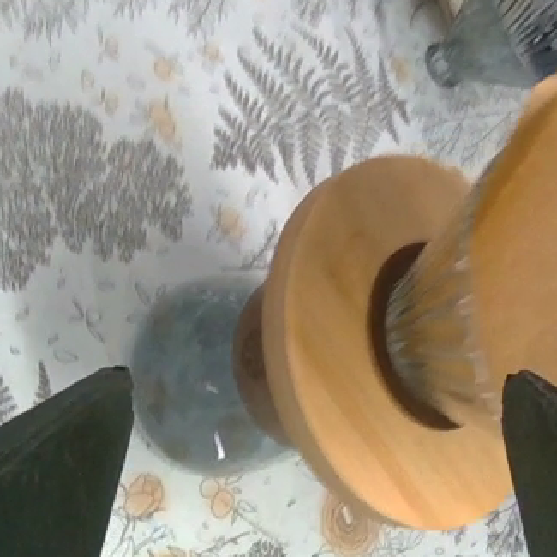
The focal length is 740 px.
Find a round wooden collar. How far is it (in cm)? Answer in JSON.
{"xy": [419, 472], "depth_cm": 22.1}
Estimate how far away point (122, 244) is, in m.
0.328
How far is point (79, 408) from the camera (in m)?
0.119
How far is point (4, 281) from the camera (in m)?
0.293
